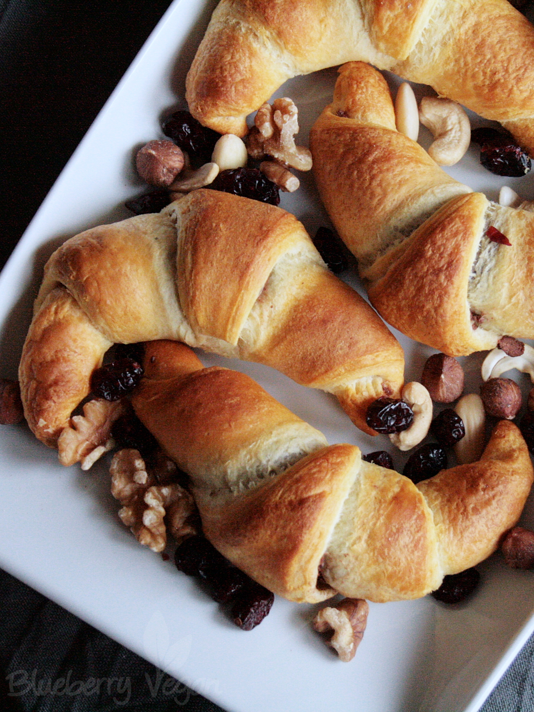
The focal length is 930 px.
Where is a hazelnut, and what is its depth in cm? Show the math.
Position in the image: (443, 378)
Edges: (436, 354), (449, 402)
Size in pixels = sqrt((449 - 436)**2 + (402 - 354)**2) = 50 px
Actual size ~ 1.5 cm
Depth = focal length * actual size / size in pixels = 930 * 1.5 / 50 = 27.9 cm
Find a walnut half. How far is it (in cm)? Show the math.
Position in the image: (152, 499)
Edges: (118, 451), (180, 540)
Size in pixels = sqrt((180 - 118)**2 + (540 - 451)**2) = 108 px
Actual size ~ 3.3 cm
Depth = focal length * actual size / size in pixels = 930 * 3.3 / 108 = 28.4 cm
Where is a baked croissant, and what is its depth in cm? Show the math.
Position in the image: (201, 304)
Edges: (36, 304), (369, 307)
Size in pixels = sqrt((369 - 36)**2 + (307 - 304)**2) = 333 px
Actual size ~ 9.9 cm
Depth = focal length * actual size / size in pixels = 930 * 9.9 / 333 = 27.6 cm
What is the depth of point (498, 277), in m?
0.272
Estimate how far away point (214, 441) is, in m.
0.269
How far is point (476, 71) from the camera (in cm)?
28.5
